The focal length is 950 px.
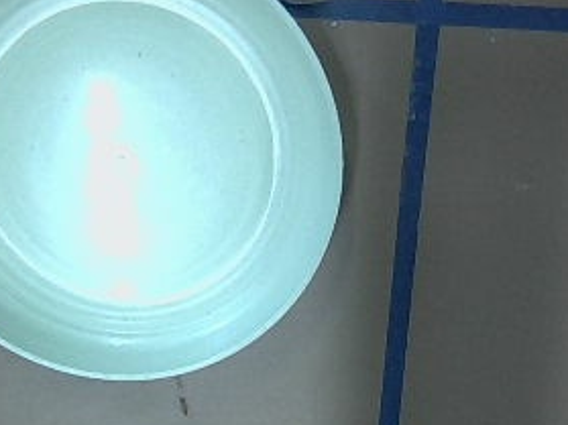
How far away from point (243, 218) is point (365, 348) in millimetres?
88

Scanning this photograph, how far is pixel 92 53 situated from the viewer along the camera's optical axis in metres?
0.416

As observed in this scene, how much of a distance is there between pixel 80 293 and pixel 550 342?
22.2 cm

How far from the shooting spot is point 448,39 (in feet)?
1.365

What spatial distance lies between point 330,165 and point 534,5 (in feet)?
0.359

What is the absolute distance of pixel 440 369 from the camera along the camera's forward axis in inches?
17.89

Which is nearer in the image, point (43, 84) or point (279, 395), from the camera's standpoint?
point (43, 84)

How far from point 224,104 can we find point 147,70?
0.036m

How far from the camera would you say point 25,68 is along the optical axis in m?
0.417

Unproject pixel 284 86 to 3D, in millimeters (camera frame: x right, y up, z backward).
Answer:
(0, 53, -411)

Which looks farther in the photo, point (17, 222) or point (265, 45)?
point (17, 222)

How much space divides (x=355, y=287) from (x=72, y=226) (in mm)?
133

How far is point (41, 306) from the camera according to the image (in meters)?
0.435

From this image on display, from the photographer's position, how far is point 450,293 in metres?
0.445

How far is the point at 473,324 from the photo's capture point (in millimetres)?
448

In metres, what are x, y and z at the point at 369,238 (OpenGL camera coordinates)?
(0.039, -0.012, -0.439)

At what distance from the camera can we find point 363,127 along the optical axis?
0.427 m

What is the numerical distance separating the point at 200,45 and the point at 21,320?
0.148 meters

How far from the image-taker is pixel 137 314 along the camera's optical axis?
438mm

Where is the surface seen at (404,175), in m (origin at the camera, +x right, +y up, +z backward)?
(0.054, 0.016, -0.431)

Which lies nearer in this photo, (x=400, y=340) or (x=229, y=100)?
(x=229, y=100)
